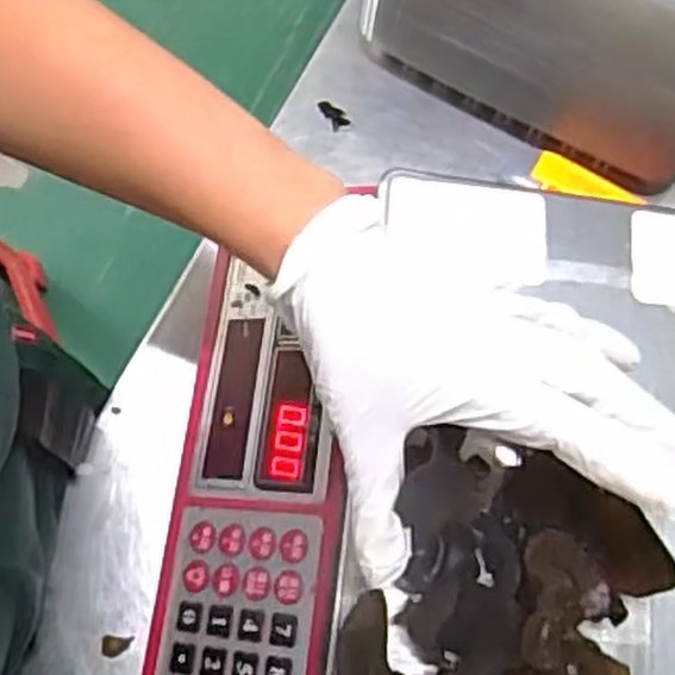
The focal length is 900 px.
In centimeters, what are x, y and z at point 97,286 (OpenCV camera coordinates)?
(-34.2, -7.6, 128.6)

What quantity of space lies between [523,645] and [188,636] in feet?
0.572

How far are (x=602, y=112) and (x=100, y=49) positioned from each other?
1.010ft

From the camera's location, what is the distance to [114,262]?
1.295 metres

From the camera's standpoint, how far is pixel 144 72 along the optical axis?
36.3cm

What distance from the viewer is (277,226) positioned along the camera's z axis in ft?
1.187

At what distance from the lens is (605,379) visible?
35.6 centimetres

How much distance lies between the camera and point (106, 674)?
493 mm

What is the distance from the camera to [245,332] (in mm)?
496

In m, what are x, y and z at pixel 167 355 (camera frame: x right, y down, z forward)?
(-0.101, 0.009, 0.544)

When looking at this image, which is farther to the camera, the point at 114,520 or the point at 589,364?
the point at 114,520

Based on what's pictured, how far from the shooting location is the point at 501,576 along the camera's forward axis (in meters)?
0.378

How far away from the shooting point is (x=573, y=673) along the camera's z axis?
1.197 ft

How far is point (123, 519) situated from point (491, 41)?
0.347 metres

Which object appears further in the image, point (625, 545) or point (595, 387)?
point (625, 545)

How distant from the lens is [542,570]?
1.195ft

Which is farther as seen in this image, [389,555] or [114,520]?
[114,520]

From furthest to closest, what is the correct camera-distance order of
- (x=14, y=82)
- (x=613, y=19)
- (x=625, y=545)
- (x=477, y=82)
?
(x=477, y=82) → (x=613, y=19) → (x=625, y=545) → (x=14, y=82)

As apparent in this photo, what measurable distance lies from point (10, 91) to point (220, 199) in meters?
0.093

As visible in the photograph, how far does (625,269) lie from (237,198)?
20.7cm

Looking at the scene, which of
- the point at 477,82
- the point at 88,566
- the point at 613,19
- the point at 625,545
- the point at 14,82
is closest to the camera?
the point at 14,82

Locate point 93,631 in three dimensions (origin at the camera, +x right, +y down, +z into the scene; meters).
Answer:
(-0.127, 0.150, 0.495)

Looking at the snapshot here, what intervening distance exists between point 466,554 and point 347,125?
30.2 cm
